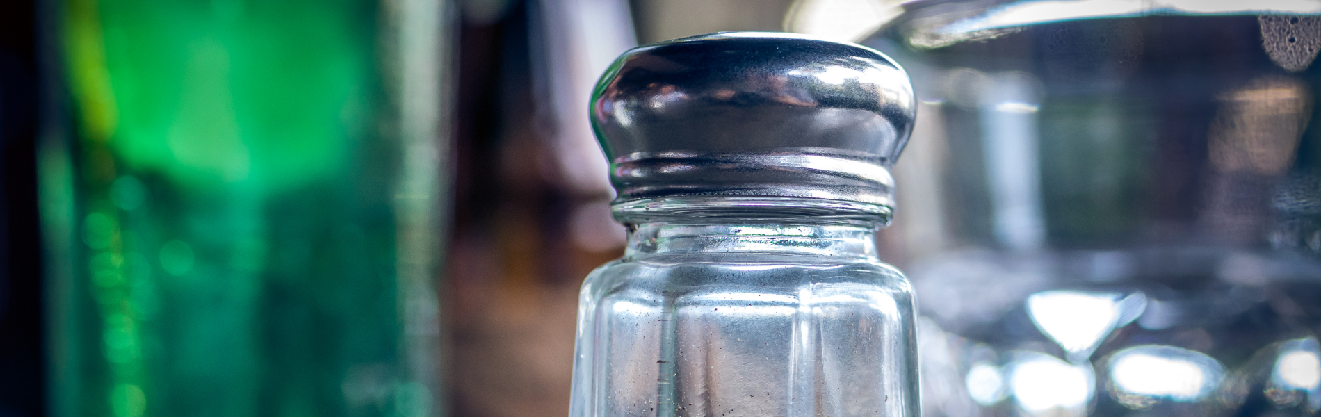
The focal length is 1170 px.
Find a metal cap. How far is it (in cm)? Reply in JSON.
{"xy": [753, 119], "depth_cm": 15.1}
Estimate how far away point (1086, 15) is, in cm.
22.1
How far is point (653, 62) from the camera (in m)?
0.15
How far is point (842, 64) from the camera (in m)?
0.15
